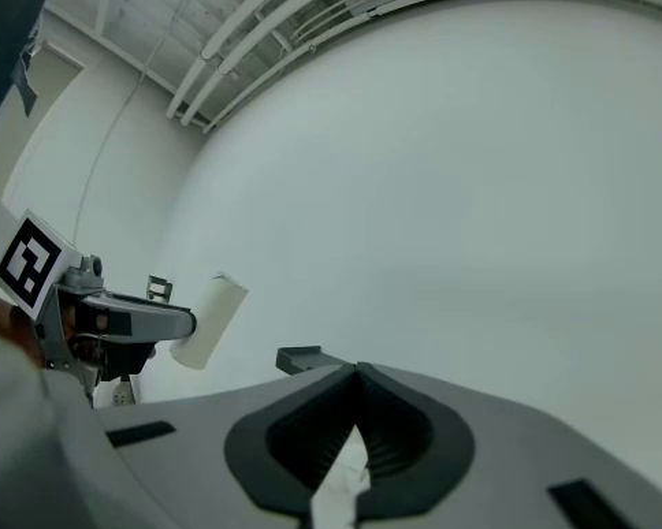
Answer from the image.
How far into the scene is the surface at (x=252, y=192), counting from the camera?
The depth is 67.2 cm.
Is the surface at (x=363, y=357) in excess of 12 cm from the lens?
Yes.
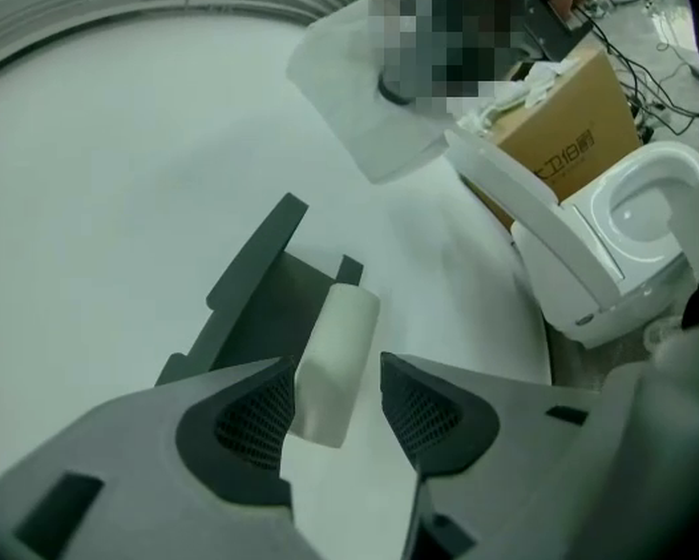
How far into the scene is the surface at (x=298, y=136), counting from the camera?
The depth is 34.4 cm.
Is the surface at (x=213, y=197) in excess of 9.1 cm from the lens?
Yes.
